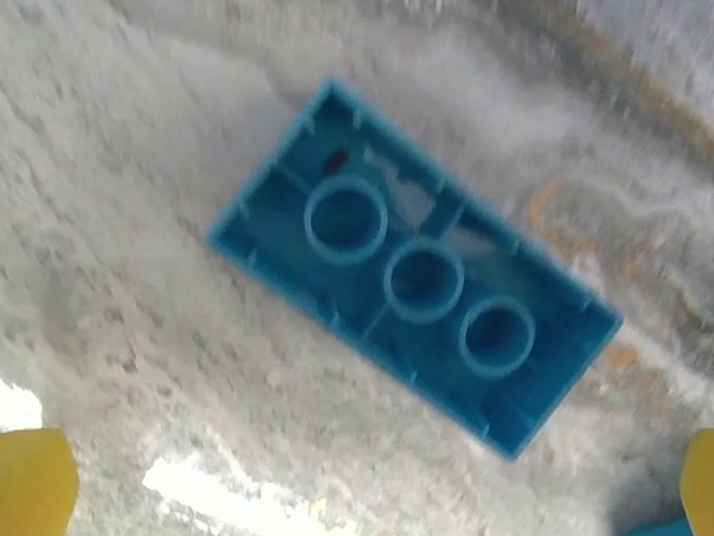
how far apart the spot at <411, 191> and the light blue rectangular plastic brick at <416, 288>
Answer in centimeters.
Approximately 2.1 centimeters.
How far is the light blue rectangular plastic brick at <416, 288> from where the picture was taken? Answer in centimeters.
Depth: 10.7 centimeters.
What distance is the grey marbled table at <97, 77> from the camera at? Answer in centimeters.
Looks like 10.8 centimeters.
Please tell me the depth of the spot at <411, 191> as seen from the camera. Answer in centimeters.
It's 11.7 centimeters away.
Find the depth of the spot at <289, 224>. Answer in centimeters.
Close to 10.9 centimeters.
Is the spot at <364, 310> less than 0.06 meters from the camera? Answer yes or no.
no
